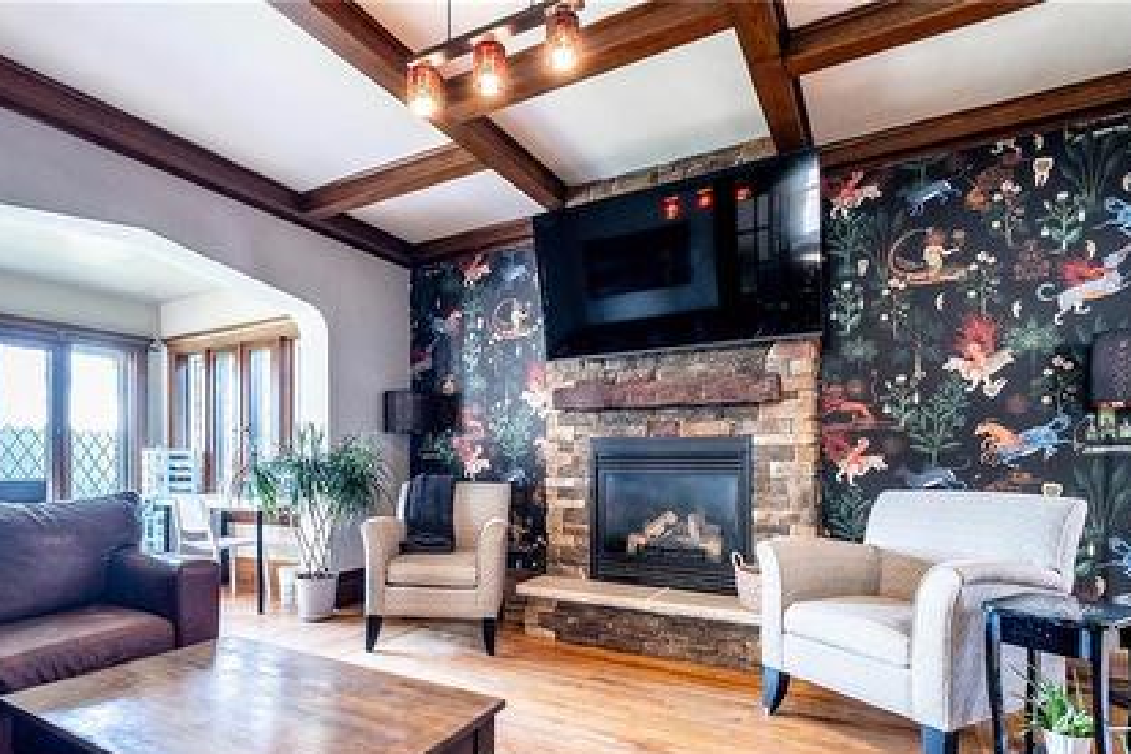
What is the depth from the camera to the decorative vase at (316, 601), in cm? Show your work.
Opposite edges: (316, 574), (316, 622)
True size parallel to the image plane ≈ 30.1 cm
Apparent size = 622 - 574 = 48 px
Focal length ≈ 640 px
Distance from the camera = focal length * true size / apparent size = 640 * 30.1 / 48 = 401.3 cm
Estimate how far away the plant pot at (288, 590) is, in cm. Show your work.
Opposite edges: (287, 565), (287, 610)
True size parallel to the image plane ≈ 30.6 cm
Apparent size = 610 - 565 = 45 px
Distance from the camera = focal length * true size / apparent size = 640 * 30.6 / 45 = 435.2 cm
